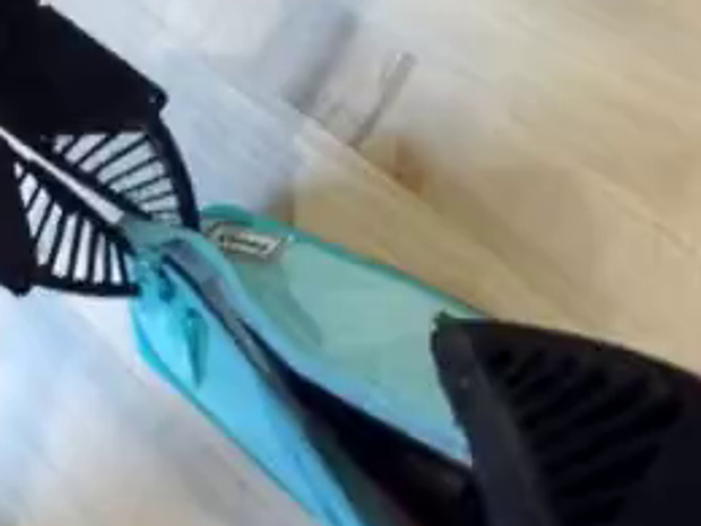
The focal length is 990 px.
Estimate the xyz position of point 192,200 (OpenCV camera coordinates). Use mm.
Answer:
(-56, -22, 348)

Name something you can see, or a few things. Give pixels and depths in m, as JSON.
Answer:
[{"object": "bag", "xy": [341, 370], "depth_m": 0.326}]

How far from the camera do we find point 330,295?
35.8cm

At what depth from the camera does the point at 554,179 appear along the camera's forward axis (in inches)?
15.50

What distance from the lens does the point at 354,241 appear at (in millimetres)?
417

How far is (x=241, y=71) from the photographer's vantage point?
0.45m

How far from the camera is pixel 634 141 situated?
0.39 meters

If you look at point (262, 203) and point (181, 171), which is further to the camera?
point (262, 203)

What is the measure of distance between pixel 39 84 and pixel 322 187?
143 mm

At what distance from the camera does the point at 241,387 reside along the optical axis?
0.36 meters

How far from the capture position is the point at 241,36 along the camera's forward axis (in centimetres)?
45.1

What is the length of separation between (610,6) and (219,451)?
0.784 feet

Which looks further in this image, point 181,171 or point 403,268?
point 403,268

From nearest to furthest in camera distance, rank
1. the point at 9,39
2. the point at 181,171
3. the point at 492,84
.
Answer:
1. the point at 9,39
2. the point at 181,171
3. the point at 492,84

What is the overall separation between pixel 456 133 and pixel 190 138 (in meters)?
0.12

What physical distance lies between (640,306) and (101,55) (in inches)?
8.34

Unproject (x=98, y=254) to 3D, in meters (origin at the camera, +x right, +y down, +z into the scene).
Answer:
(-0.092, -0.003, 0.354)

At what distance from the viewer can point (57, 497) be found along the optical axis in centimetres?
44.8
